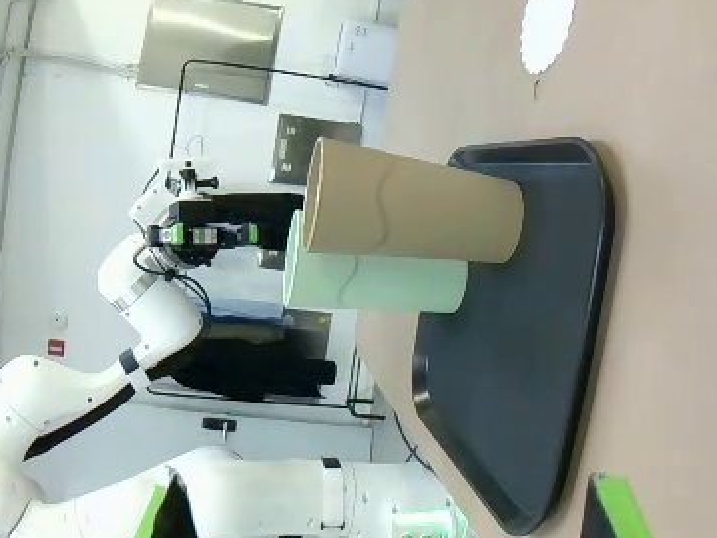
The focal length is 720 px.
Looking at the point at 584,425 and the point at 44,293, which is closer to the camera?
the point at 584,425

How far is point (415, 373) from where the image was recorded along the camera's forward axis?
2.374 ft

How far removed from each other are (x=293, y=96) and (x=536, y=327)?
153.55 inches

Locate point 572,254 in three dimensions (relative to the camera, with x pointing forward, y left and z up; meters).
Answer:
(0.442, -0.135, 0.010)

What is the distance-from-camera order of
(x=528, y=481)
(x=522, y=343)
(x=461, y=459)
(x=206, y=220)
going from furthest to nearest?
(x=206, y=220), (x=461, y=459), (x=522, y=343), (x=528, y=481)

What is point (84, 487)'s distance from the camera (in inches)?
161.20

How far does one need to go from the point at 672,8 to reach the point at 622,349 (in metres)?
0.192

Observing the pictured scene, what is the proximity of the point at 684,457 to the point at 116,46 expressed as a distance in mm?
4275

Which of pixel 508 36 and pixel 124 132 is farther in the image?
pixel 124 132

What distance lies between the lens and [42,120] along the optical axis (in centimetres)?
397.6

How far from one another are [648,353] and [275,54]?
13.404 feet

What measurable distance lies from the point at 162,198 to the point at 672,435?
2.510 ft

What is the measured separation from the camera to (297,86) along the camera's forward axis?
4.203 metres

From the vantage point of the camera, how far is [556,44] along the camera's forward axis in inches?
20.08

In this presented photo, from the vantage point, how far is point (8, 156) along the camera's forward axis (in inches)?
154.35

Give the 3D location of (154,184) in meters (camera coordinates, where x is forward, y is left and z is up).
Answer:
(0.957, 0.279, 0.116)

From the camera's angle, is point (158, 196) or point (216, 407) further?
point (216, 407)

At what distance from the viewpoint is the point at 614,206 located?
1.324 feet

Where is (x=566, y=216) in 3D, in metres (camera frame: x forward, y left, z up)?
(0.456, -0.135, 0.035)

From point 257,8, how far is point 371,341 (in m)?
3.594

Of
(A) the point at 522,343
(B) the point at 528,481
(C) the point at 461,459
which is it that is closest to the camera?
(B) the point at 528,481

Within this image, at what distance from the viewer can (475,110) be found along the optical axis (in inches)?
26.97

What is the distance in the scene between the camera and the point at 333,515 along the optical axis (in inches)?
36.96
